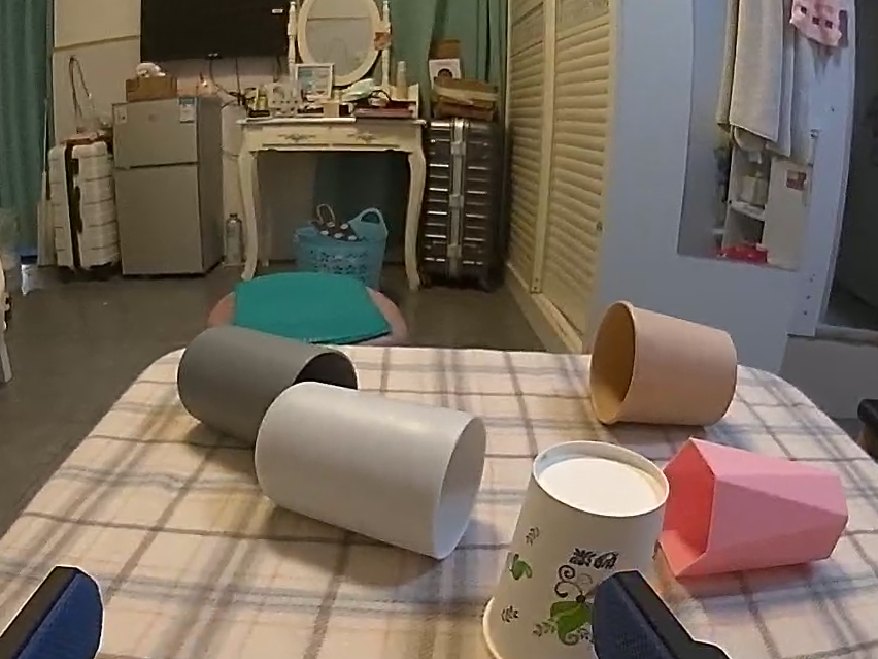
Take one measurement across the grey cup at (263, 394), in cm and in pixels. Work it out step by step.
Actual span ≈ 6.7 cm
Edge pixels: (252, 444), (276, 336)
Span in pixels = √((276 − 252)² + (444 − 336)²) = 111 px
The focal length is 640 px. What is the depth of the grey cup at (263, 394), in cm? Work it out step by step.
Depth = focal length × actual span ÷ span in pixels = 640 × 6.7 ÷ 111 = 38.6 cm
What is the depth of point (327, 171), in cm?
269.7
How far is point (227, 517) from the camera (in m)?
0.337
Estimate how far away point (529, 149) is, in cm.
224.1
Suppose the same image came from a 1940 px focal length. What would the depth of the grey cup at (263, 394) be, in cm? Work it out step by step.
Depth = focal length × actual span ÷ span in pixels = 1940 × 6.7 ÷ 111 = 117.1 cm
